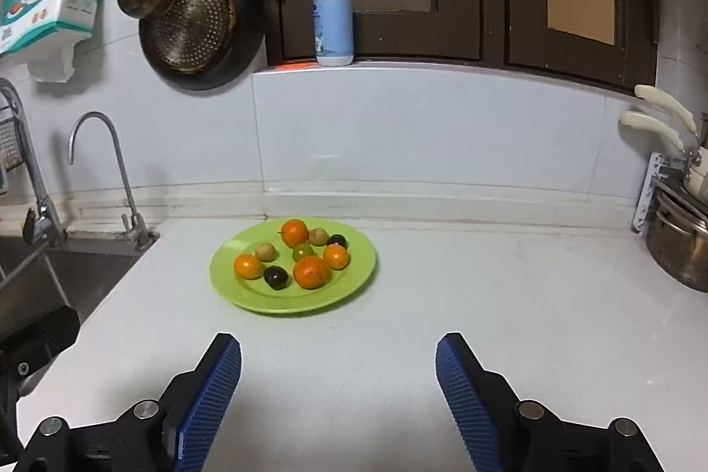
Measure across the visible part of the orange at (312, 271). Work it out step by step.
Physical size: about 4.2 cm
Edges: (295, 280), (327, 264)
Size in the image = sqrt((327 - 295)^2 + (280 - 264)^2) = 36 px
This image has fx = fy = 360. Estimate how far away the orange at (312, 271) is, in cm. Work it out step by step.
Distance = focal length * physical size / size in the image = 360 * 4.2 / 36 = 42.0 cm
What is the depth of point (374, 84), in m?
0.491
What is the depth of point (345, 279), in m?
0.432
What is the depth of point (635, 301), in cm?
36.6
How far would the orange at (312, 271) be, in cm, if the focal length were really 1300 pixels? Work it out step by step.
Distance = focal length * physical size / size in the image = 1300 * 4.2 / 36 = 151.7 cm
